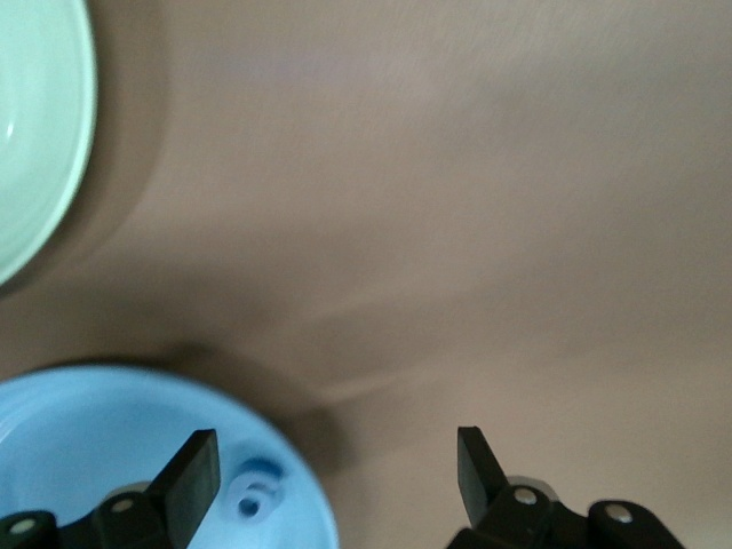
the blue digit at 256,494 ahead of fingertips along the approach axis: 40 millimeters.
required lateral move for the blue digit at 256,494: Left.
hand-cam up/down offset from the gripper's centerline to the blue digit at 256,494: Down: 49 millimeters.
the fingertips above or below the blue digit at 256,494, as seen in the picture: Above.
